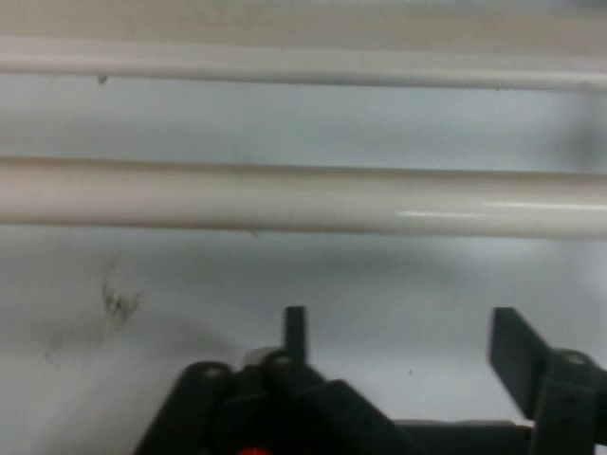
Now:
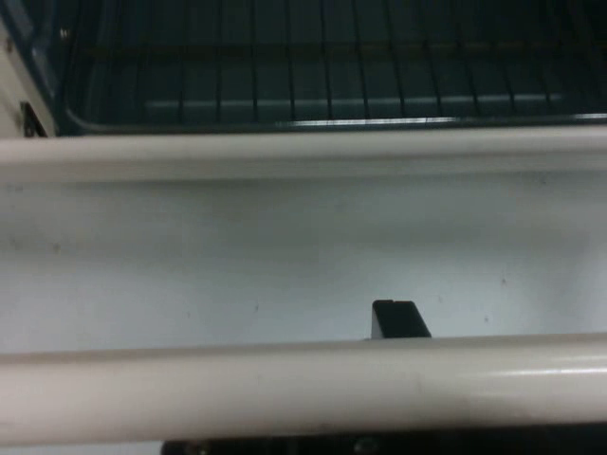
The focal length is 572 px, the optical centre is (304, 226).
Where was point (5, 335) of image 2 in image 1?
out of view
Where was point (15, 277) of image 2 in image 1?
out of view
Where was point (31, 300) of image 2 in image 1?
out of view
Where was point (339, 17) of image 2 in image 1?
out of view
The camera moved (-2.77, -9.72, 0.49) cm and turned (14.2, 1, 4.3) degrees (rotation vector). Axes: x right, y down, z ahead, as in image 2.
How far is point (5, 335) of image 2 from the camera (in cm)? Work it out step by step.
Match in image 1: out of view, so can't triangulate
Depth ≈ 35.1 cm
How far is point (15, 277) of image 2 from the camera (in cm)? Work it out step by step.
Match in image 1: out of view, so can't triangulate
Depth ≈ 37.2 cm
